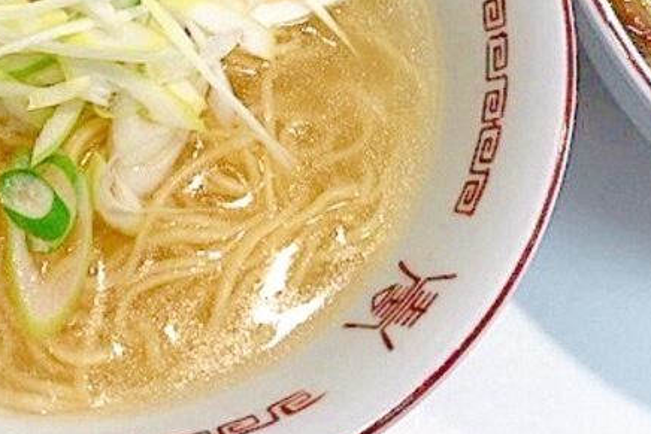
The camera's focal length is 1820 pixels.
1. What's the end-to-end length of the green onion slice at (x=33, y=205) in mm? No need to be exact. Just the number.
20
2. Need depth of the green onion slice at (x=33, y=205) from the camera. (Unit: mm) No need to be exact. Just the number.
425
